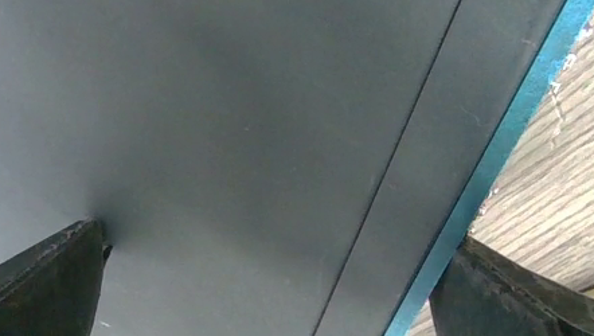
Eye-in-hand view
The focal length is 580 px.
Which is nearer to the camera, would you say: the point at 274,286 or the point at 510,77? The point at 510,77
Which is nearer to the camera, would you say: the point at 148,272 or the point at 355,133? The point at 355,133
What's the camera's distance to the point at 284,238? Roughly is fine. 14 centimetres
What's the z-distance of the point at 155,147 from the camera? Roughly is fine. 13 centimetres
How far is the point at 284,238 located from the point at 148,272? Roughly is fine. 4 centimetres
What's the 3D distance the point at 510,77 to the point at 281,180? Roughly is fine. 5 centimetres
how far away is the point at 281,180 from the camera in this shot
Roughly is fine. 13 centimetres
